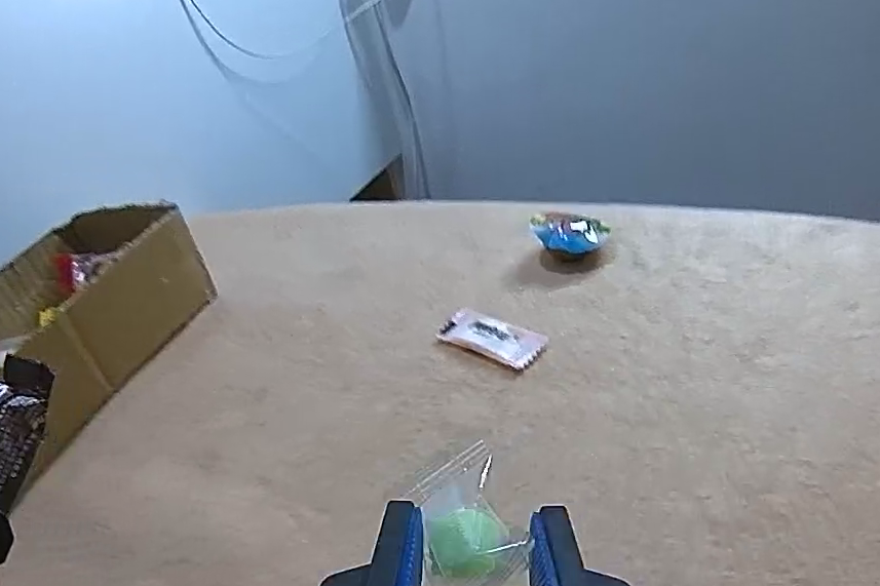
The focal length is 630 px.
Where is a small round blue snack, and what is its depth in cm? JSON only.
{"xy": [569, 235], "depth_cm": 30.9}
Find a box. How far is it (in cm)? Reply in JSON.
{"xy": [102, 333], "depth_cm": 30.4}
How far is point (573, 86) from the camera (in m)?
0.719
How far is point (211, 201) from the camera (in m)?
0.592
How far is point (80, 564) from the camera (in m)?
0.223
